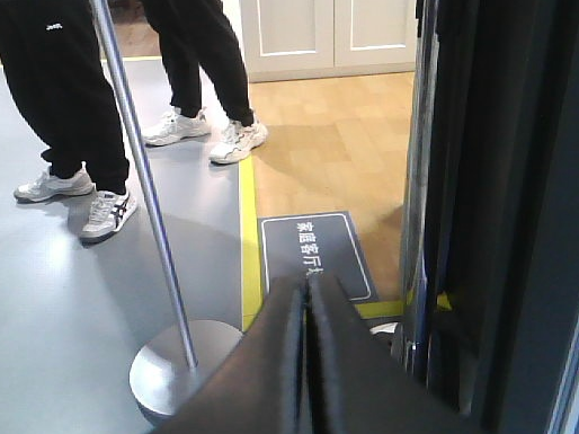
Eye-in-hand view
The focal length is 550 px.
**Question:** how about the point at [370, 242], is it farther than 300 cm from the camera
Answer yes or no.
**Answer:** No.

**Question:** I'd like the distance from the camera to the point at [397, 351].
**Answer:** About 127 cm.

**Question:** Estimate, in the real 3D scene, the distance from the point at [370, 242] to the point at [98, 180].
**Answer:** About 91 cm.

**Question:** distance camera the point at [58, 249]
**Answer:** About 180 cm.

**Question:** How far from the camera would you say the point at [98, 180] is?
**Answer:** About 186 cm.

